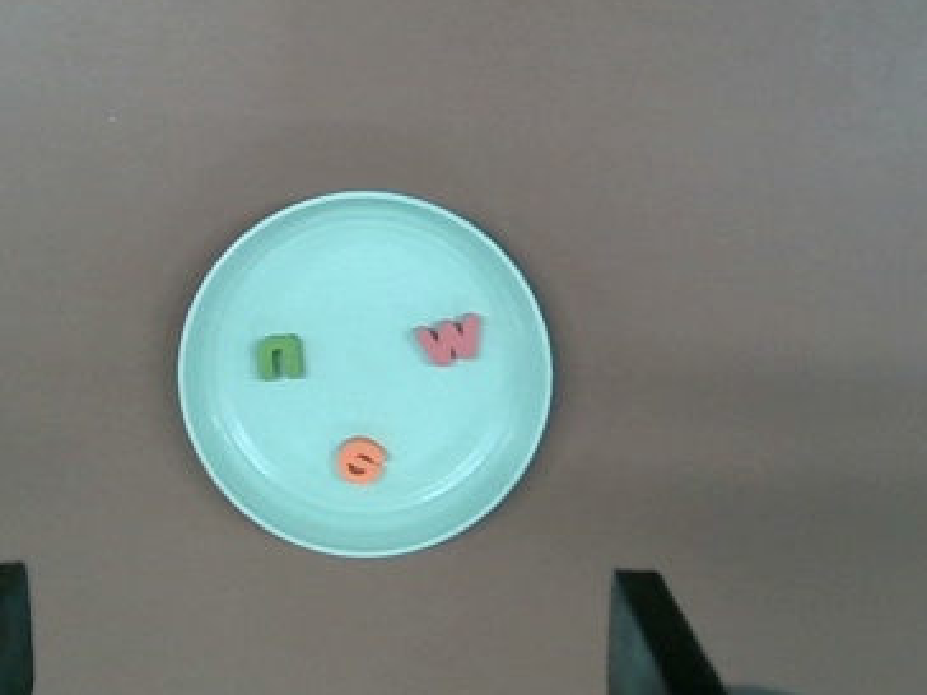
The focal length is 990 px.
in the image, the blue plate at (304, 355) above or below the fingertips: above
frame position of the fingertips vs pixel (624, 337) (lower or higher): lower
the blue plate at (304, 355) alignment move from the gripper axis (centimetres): left by 3.5, down by 5.1
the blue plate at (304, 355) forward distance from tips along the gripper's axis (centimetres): 37.6
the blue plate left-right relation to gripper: left
